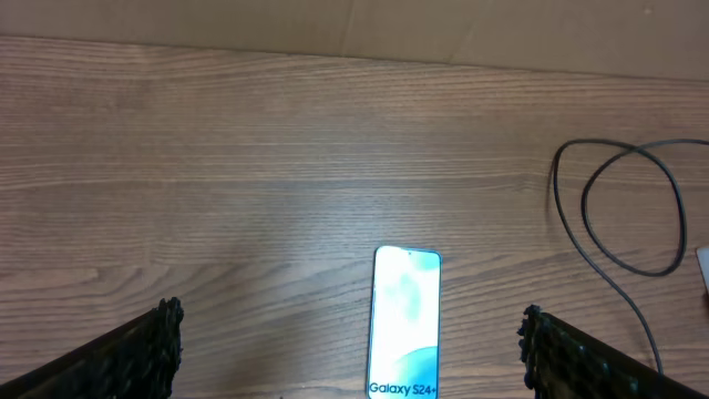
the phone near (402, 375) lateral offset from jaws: 4.9cm right
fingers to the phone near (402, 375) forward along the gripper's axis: 18.5cm
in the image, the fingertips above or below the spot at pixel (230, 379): above
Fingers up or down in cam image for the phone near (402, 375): down
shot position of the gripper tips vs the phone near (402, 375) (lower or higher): higher
